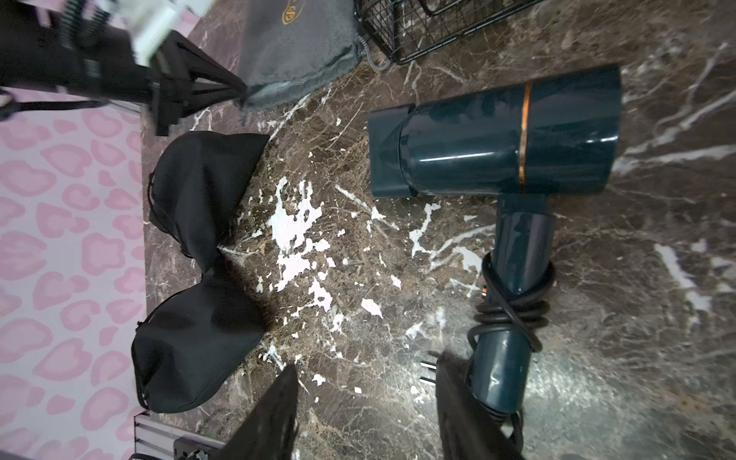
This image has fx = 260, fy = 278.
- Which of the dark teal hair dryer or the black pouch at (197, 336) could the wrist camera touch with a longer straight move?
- the black pouch
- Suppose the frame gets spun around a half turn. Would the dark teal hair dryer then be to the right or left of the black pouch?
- left
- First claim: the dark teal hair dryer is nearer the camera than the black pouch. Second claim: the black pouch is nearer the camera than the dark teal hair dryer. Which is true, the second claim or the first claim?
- the first claim
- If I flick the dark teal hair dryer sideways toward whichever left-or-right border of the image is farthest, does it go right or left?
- left
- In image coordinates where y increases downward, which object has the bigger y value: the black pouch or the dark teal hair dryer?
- the black pouch
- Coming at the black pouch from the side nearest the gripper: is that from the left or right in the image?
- right
